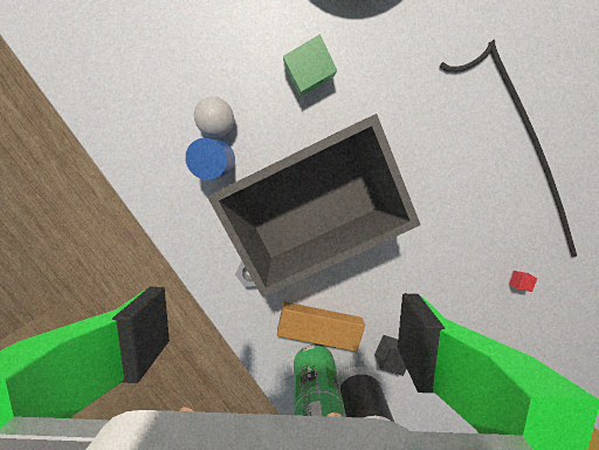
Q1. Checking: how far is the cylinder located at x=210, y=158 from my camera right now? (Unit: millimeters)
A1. 302

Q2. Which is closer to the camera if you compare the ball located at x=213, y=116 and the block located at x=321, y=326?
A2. ball

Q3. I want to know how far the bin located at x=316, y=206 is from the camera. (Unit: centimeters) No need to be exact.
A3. 36

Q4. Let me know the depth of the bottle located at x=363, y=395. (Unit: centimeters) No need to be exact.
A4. 36

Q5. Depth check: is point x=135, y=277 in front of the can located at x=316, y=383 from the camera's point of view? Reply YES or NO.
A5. NO

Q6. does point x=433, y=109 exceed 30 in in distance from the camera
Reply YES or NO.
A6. NO

